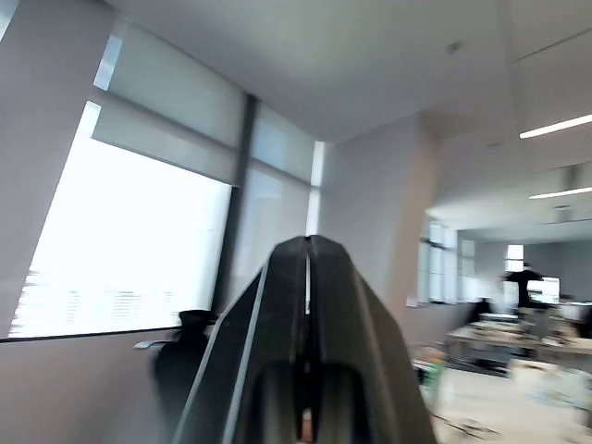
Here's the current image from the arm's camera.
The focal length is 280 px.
Quick one: depth of the point at (408, 356)?
Answer: Roughly 6.1 centimetres.
Depth to the point at (374, 305), please.
Answer: Roughly 6.5 centimetres.
What's the z-distance of the point at (368, 289) from the camera?
Answer: Roughly 6.9 centimetres.
